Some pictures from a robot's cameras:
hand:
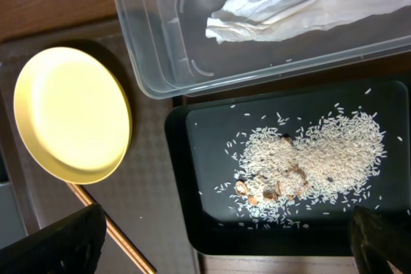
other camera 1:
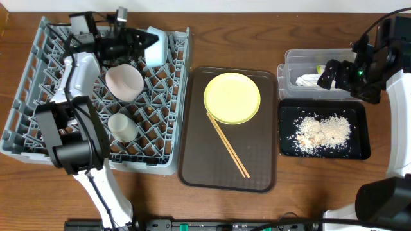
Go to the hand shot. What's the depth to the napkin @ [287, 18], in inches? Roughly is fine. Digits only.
10
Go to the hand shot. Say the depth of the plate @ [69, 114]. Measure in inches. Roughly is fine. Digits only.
14
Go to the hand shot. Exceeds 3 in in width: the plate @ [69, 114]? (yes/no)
Yes.
